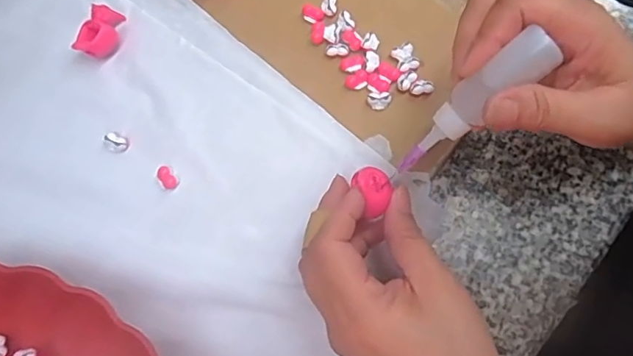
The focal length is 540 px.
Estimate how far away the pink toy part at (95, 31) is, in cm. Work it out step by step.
Edge pixels: (114, 9), (90, 57)
Actual size: about 3.4 cm
Size in pixels = sqrt((114 - 90)^2 + (57 - 9)^2) = 54 px
Distance = focal length * actual size / size in pixels = 540 * 3.4 / 54 = 34.0 cm
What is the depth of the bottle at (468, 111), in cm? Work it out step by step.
Edge pixels: (394, 177), (557, 45)
Actual size: about 9.7 cm
Size in pixels = sqrt((557 - 394)^2 + (177 - 45)^2) = 210 px
Distance = focal length * actual size / size in pixels = 540 * 9.7 / 210 = 24.9 cm
